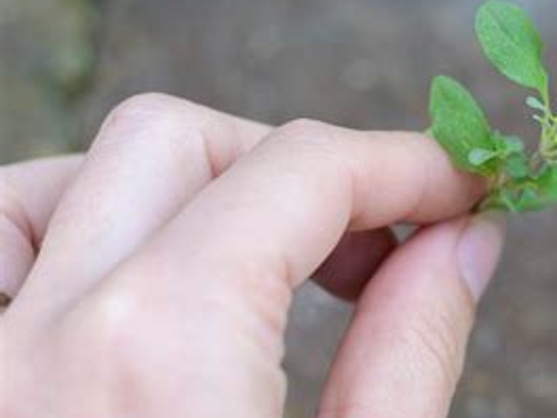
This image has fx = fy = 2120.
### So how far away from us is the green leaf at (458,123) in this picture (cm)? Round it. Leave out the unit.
37

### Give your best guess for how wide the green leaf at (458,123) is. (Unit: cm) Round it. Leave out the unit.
1

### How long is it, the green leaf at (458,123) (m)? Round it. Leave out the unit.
0.02

